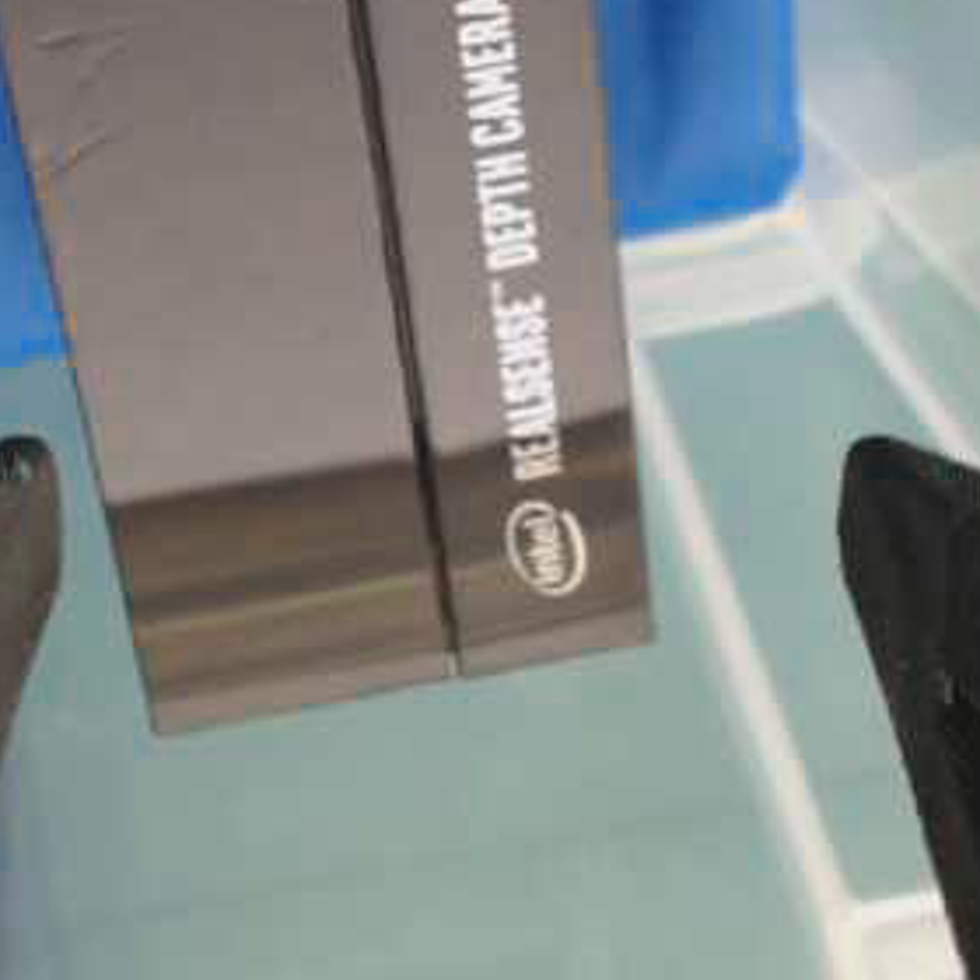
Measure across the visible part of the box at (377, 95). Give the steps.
Real span ≈ 5.2 cm
Opposite edges: (24, 160), (596, 55)
Span in pixels = √((596 - 24)² + (160 - 55)²) = 582 px
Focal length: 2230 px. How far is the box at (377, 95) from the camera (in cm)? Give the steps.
Depth = focal length · real span / span in pixels = 2230 · 5.2 / 582 = 19.9 cm
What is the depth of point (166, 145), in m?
0.199
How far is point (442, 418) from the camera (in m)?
0.216
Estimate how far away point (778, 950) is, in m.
0.215
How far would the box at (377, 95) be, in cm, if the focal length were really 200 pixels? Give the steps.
Depth = focal length · real span / span in pixels = 200 · 5.2 / 582 = 1.8 cm
